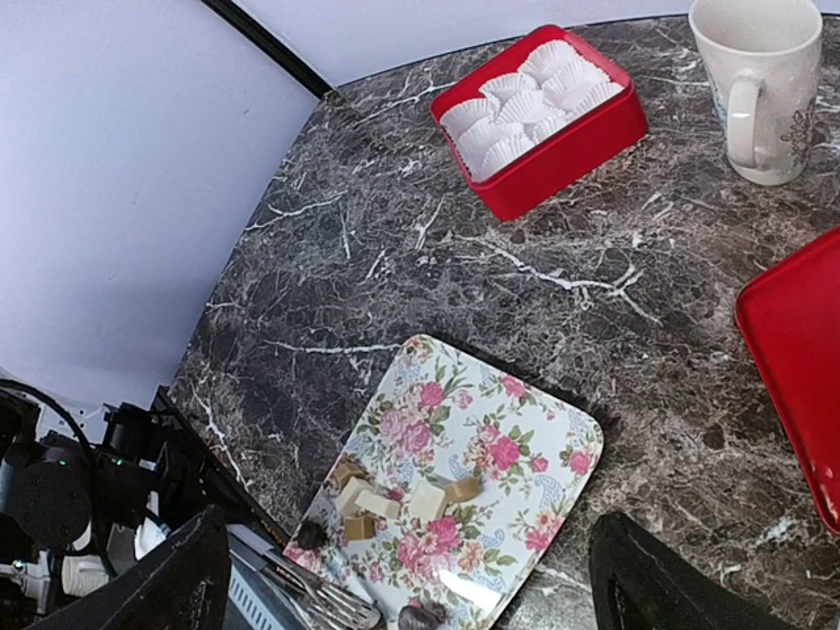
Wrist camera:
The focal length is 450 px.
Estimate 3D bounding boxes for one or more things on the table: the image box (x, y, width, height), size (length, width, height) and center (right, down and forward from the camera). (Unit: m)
1. red box: [430, 25, 218, 195], [0.213, 0.208, 0.052], [0.127, -0.223, 0.432] m

